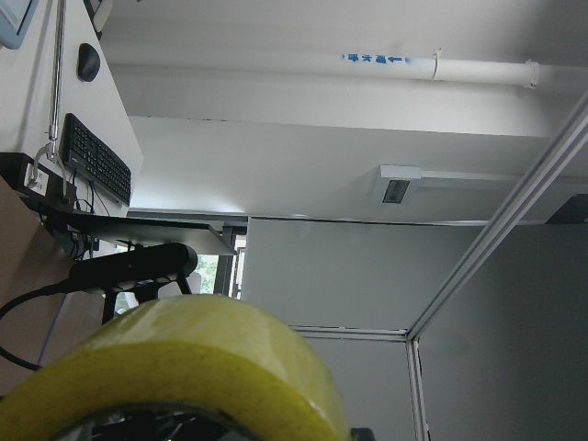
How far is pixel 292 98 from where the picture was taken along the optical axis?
7.823 ft

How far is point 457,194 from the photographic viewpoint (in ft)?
9.24

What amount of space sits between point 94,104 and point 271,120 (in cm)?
113.4

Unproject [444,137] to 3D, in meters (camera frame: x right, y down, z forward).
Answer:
(0.832, -0.471, 2.363)

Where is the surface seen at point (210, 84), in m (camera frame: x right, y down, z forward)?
(-0.469, -0.774, 2.403)

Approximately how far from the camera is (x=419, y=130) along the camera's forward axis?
91.46 inches

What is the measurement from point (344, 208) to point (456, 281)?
6.493ft

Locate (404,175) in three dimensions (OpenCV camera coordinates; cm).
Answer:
(66.1, -27.7, 255.0)

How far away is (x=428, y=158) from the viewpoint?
2513mm

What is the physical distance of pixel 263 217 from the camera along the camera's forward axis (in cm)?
310.5

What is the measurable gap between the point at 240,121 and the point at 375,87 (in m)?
0.81

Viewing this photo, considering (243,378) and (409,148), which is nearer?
(243,378)

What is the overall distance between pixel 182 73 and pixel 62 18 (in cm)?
142.5

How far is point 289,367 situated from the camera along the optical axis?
121 mm

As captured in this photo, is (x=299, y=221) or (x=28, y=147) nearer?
(x=28, y=147)

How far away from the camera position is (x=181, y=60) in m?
2.41

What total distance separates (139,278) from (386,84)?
95.56 inches

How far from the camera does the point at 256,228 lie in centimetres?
305.5

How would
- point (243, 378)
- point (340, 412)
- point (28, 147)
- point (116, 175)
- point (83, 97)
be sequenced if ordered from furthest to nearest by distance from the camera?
point (116, 175), point (83, 97), point (28, 147), point (340, 412), point (243, 378)

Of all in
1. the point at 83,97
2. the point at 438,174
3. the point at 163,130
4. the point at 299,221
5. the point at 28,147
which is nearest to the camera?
the point at 28,147

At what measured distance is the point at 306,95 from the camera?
2402mm

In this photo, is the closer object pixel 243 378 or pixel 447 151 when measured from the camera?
pixel 243 378

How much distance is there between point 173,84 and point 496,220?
205.3 centimetres
